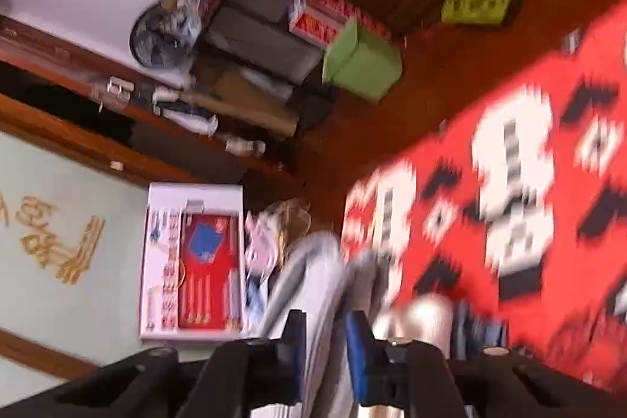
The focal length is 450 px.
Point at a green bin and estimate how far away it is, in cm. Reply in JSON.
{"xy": [361, 63], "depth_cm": 151.0}
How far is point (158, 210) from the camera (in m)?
1.42
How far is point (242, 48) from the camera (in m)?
2.17
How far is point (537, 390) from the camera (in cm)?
7.0
